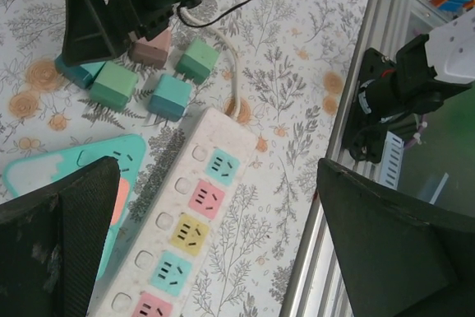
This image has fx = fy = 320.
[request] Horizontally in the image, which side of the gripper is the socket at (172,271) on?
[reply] left
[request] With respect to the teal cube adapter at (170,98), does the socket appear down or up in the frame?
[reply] down
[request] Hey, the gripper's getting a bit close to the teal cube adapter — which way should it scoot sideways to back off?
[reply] right
